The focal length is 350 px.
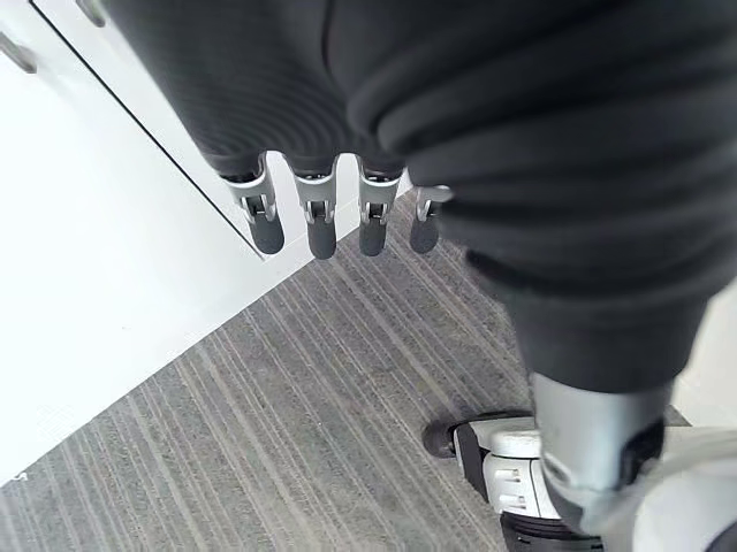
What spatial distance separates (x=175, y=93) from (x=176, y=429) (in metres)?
0.67

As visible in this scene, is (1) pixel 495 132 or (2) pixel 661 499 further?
(2) pixel 661 499

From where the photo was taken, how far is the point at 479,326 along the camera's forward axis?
59.3 cm

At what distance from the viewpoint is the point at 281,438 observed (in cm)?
57.4

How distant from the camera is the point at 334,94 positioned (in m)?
0.07

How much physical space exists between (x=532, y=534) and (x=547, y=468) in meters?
0.24

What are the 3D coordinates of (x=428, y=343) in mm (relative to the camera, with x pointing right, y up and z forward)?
(83, -98, 593)

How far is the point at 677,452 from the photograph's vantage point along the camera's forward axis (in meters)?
0.19

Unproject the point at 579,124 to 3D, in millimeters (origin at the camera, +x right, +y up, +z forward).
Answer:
(32, 26, 56)

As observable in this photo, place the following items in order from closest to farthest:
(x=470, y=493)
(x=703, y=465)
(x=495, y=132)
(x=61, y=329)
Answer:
1. (x=495, y=132)
2. (x=703, y=465)
3. (x=61, y=329)
4. (x=470, y=493)

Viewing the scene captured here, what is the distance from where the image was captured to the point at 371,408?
57.4 cm

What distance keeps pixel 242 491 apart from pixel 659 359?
63.6 cm

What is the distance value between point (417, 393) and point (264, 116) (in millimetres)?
546

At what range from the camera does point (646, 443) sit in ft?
0.35

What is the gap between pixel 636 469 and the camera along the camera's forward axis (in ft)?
0.38

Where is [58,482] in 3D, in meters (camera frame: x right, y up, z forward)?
(-0.550, -0.336, 0.584)

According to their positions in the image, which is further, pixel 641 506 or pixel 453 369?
pixel 453 369

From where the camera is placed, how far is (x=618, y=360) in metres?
0.09

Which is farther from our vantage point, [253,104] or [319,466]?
[319,466]

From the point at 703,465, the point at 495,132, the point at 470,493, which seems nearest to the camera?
the point at 495,132

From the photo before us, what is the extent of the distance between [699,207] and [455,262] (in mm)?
569

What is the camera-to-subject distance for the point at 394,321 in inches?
23.96

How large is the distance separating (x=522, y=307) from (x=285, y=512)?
60.3cm
